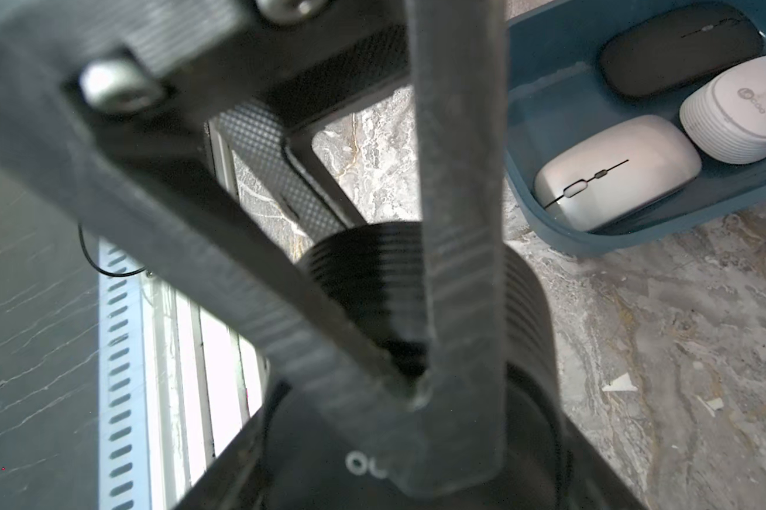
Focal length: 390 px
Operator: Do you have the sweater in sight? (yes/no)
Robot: no
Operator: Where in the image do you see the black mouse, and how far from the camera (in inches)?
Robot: (x=680, y=48), 11.6 in
